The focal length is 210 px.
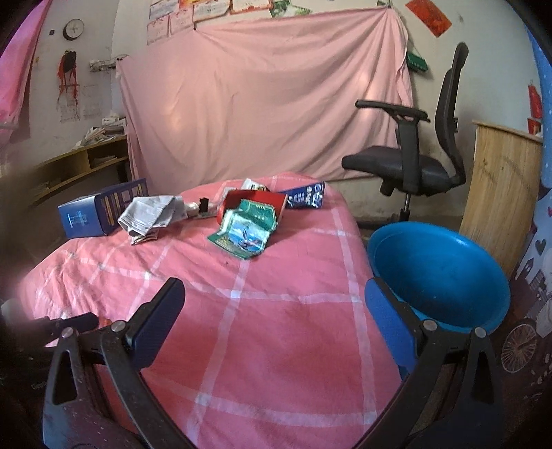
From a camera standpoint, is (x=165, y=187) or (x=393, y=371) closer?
(x=393, y=371)

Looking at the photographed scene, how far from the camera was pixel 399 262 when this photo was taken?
34.2 centimetres

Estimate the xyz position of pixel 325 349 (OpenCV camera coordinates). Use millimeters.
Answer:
(37, 89, 123)

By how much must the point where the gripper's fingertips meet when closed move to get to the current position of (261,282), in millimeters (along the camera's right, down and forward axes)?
(-11, 20, 59)

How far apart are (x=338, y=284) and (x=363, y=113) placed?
1148 mm

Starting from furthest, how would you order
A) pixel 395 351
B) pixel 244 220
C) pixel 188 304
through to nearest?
pixel 244 220
pixel 188 304
pixel 395 351

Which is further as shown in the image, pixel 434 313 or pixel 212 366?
pixel 434 313

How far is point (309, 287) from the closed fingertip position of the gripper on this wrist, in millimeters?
61

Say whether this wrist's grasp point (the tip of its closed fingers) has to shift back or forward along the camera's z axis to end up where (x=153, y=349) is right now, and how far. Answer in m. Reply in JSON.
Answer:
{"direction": "back", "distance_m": 0.064}

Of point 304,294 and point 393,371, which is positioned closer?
point 393,371

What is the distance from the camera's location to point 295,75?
98.1cm

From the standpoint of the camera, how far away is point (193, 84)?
41.10 inches

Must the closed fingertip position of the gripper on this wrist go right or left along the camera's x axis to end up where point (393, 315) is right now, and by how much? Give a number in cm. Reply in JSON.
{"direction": "right", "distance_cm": 5.0}

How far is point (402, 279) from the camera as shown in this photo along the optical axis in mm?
355

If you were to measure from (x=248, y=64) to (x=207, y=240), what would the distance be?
1177mm

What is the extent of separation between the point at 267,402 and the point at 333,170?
121.8 cm

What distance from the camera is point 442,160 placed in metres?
1.030

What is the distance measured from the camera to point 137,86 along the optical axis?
1018 mm

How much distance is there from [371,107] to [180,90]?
113.2 cm

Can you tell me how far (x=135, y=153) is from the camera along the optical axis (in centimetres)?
113.1

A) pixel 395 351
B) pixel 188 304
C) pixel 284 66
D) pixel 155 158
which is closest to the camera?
pixel 395 351

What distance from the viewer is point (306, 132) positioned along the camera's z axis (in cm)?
111.8

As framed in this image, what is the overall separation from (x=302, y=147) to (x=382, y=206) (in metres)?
0.655

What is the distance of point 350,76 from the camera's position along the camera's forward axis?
0.933m

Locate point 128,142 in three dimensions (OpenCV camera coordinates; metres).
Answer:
(-0.921, -0.495, 1.064)

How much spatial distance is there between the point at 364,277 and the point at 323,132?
108.2cm

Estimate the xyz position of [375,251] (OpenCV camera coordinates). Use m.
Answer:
(0.157, 0.048, 0.295)
